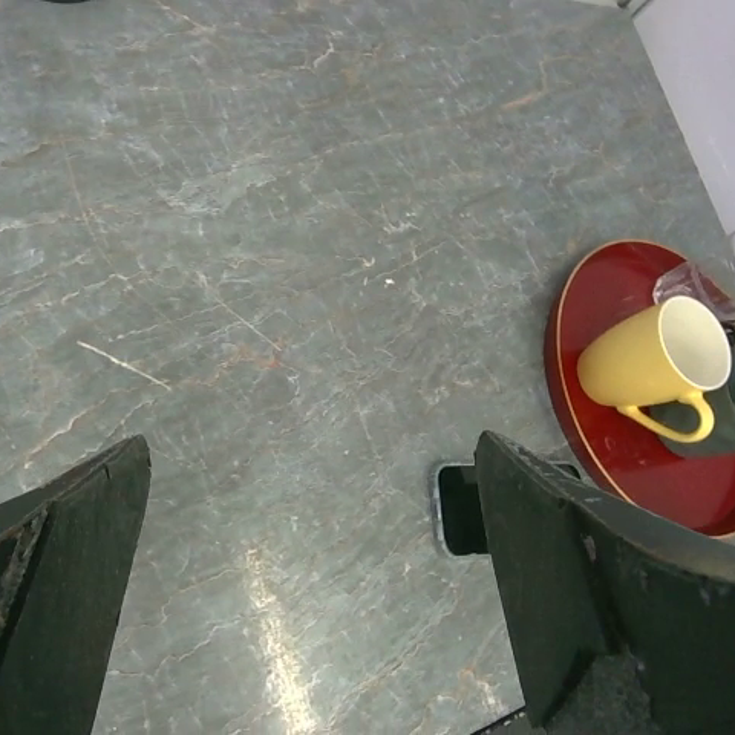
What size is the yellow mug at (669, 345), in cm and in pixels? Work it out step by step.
True size ≈ 11.4 cm
Edges: (632, 419), (694, 299)
Apparent size = √((694 - 632)² + (419 - 299)²) = 135 px
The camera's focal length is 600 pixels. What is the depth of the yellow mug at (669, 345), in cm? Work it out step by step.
Distance from the camera = focal length × true size / apparent size = 600 × 11.4 / 135 = 50.7 cm
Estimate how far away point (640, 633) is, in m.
0.07
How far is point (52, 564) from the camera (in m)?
0.09
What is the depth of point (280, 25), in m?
0.55
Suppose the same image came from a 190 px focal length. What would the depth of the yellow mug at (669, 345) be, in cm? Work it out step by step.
Distance from the camera = focal length × true size / apparent size = 190 × 11.4 / 135 = 16.0 cm
